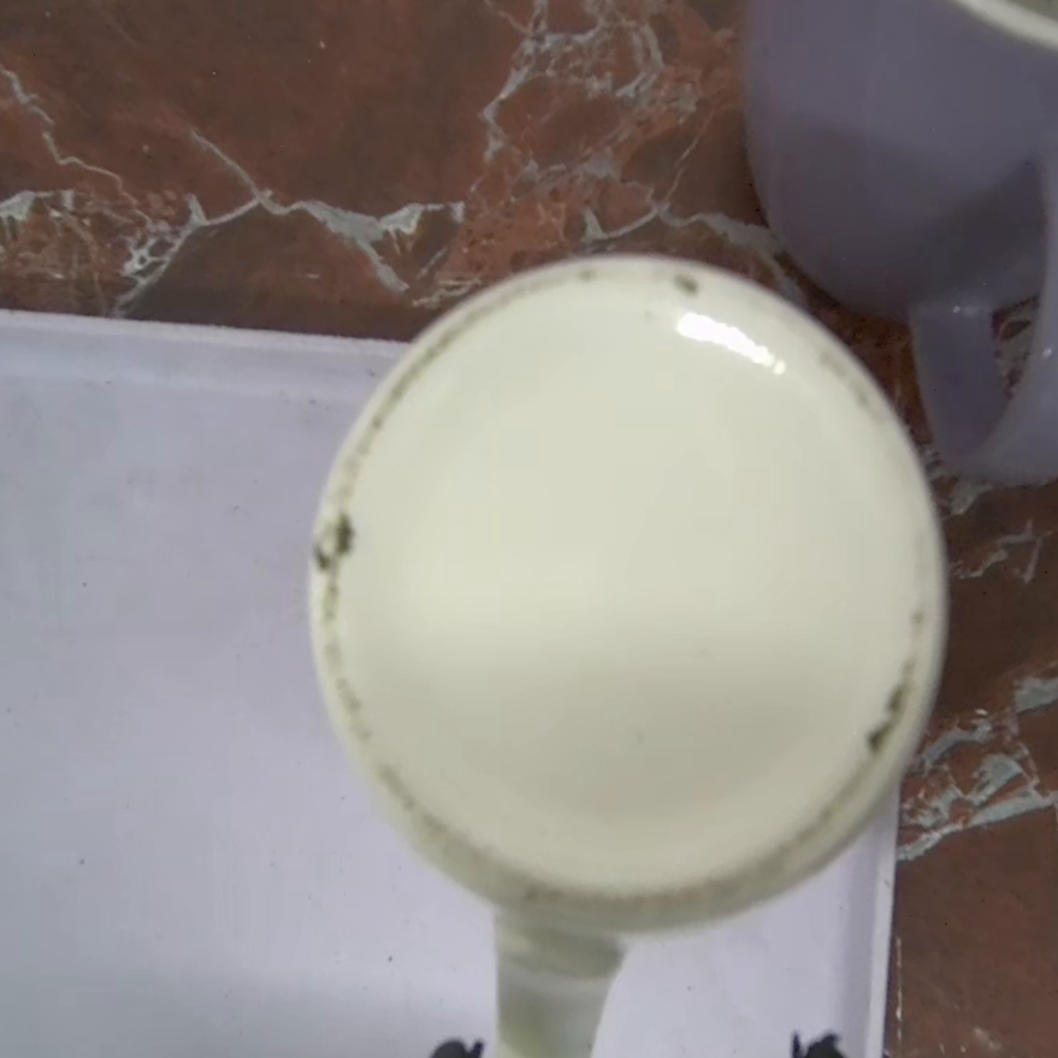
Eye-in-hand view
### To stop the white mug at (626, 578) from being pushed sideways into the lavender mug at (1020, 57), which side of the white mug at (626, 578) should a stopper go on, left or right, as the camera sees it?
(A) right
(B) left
(A) right

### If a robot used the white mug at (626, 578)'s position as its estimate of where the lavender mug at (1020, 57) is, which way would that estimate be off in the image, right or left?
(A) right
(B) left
(B) left

